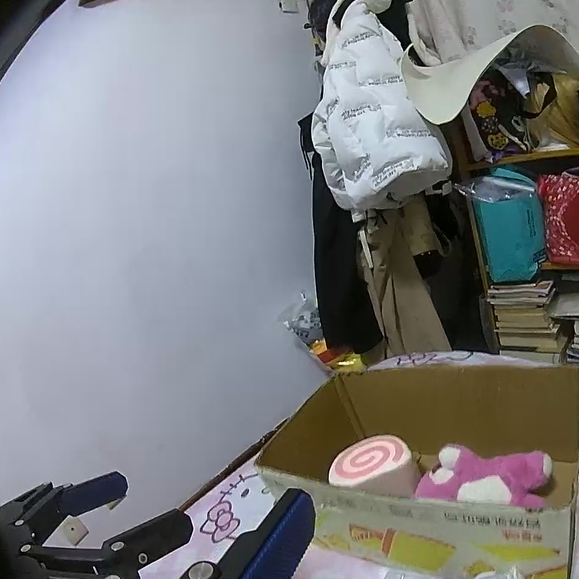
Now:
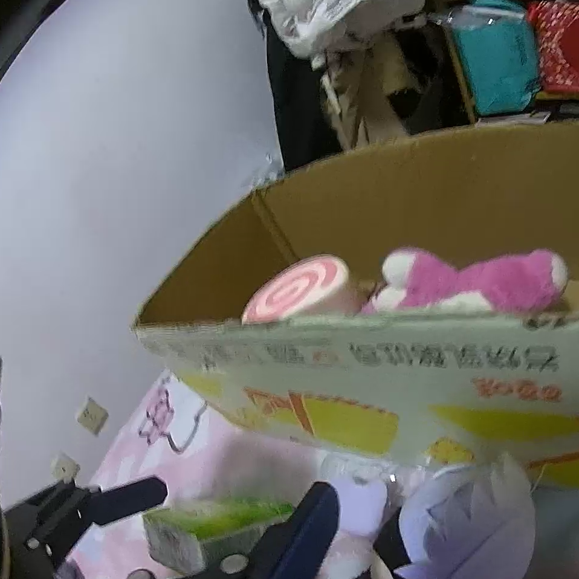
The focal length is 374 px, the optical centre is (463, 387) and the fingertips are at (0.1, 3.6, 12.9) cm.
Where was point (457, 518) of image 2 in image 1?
out of view
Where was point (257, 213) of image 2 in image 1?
[338, 392]
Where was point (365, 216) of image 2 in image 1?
[421, 411]
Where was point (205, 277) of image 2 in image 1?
[302, 437]
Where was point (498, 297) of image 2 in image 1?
[510, 480]
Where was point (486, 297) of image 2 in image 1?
[503, 479]
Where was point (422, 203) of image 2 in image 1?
[462, 409]
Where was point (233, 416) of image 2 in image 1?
[318, 538]
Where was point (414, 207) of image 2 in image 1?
[457, 410]
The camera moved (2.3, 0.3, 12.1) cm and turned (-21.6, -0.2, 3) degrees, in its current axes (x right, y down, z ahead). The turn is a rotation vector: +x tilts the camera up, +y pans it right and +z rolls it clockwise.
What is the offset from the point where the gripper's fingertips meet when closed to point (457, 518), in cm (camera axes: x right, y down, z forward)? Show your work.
Match in image 1: out of view, so can't triangulate
Depth ~ 10.2 cm
Right of the camera = (x - centre x) * depth / focal length = (457 - 463) * 10.2 / 374 = -0.2 cm
Down from the camera = (y - centre y) * depth / focal length = (518 - 387) * 10.2 / 374 = 3.6 cm
From the fingertips = (right, down, depth) - fingertips = (-0.2, 3.6, 10.2) - (0.1, 3.6, 12.9) = (-0.3, 0.0, -2.7) cm
Between the fingers? maybe
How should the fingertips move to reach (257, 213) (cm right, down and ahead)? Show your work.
Match in image 1: (338, 392)
Lens distortion: too large to triangulate
Depth ~ 22.5 cm
Right of the camera ~ -15.3 cm
Down from the camera ~ -13.0 cm
From the fingertips = (right, down, depth) - fingertips = (-15.3, -13.0, 22.5) - (0.1, 3.6, 12.9) = (-15.4, -16.6, 9.6) cm
Between the fingers? no
